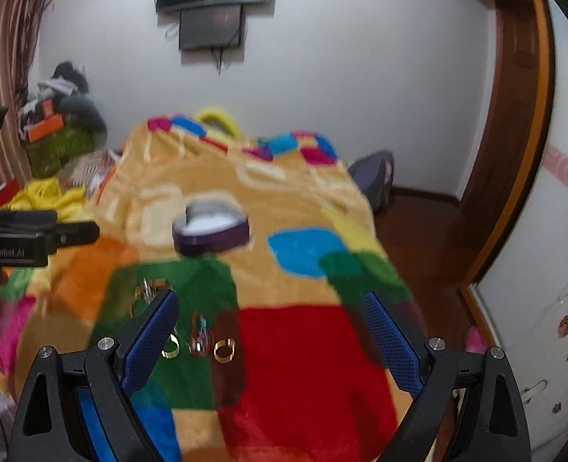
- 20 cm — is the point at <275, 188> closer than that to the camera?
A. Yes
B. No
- B
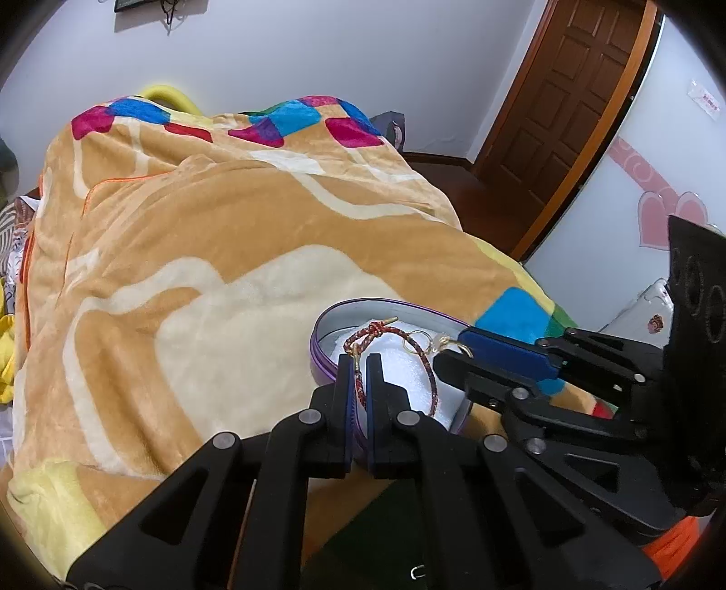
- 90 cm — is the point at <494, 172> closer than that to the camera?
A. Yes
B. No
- B
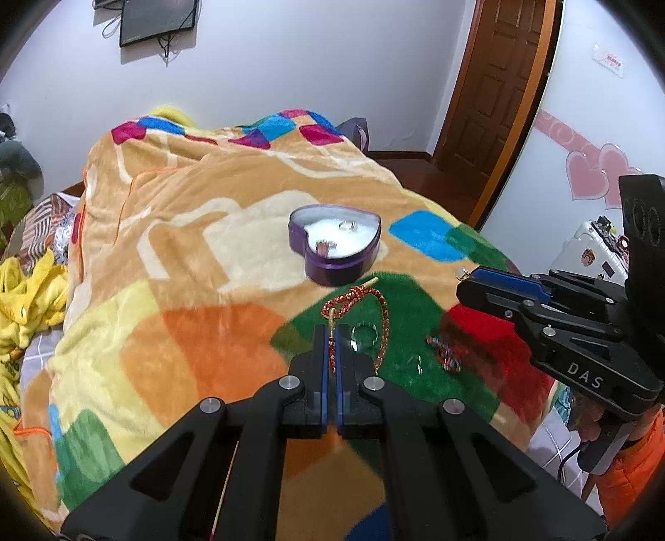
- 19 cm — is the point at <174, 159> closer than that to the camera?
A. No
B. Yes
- A
